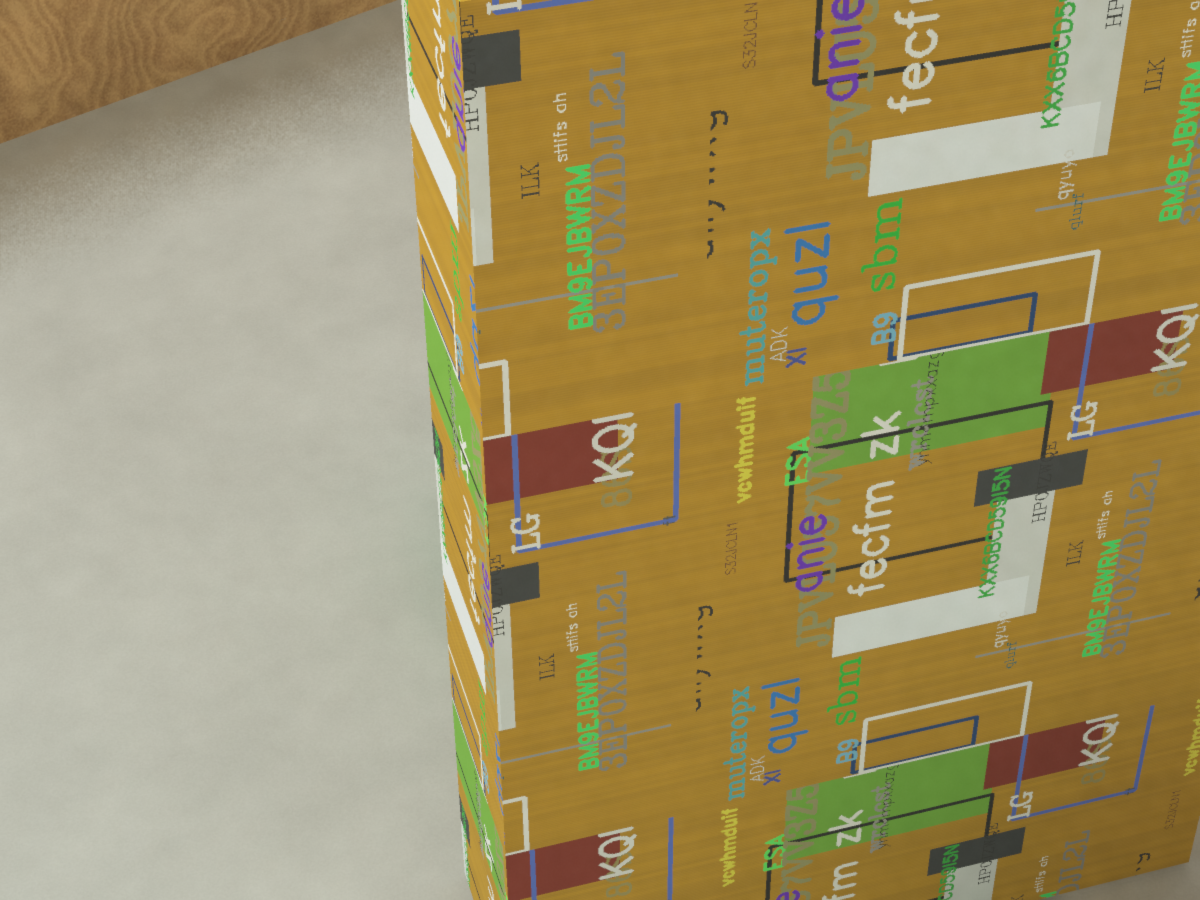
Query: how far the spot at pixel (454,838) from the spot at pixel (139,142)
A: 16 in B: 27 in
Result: A
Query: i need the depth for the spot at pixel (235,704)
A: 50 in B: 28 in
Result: B
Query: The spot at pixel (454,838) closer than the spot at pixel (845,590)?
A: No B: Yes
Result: A
